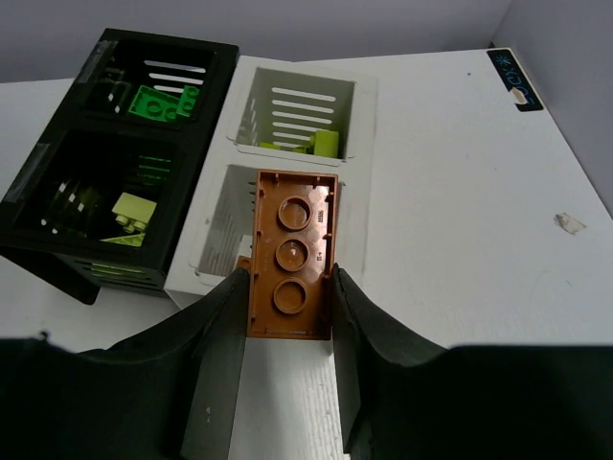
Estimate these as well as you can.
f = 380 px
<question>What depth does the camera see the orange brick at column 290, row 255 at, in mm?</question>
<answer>about 144 millimeters</answer>
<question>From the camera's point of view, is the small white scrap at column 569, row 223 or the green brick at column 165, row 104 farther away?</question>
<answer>the small white scrap</answer>
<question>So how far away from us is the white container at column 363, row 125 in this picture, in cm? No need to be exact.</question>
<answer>about 26 centimeters</answer>
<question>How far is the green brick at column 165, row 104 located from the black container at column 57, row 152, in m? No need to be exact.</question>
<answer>about 0.11 meters</answer>
